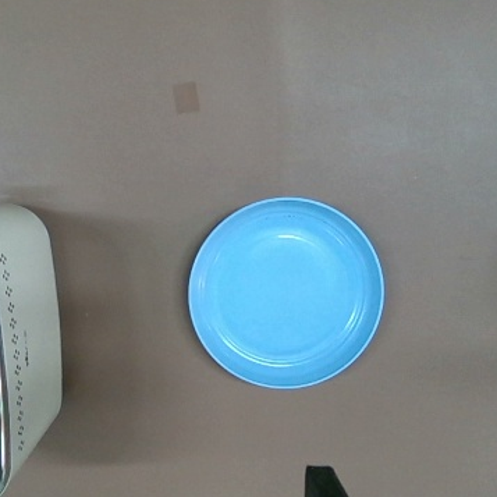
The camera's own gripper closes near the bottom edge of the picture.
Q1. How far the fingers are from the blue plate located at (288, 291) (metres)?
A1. 0.422m.

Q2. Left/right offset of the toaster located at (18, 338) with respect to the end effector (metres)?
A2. Left: 0.127m.

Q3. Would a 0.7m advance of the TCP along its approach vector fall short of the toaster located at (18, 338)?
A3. Nope.

